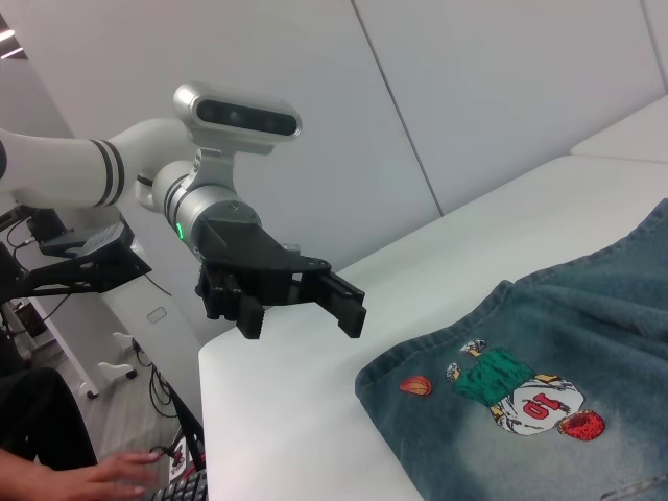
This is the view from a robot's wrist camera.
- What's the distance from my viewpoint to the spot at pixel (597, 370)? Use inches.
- 17.5 inches
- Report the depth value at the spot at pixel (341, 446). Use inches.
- 20.0 inches
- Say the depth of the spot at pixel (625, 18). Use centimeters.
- 91.4 centimeters
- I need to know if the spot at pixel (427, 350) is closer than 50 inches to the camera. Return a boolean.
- true
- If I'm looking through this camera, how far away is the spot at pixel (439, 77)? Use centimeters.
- 87.8 centimeters
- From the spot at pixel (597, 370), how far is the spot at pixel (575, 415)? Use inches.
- 1.8 inches
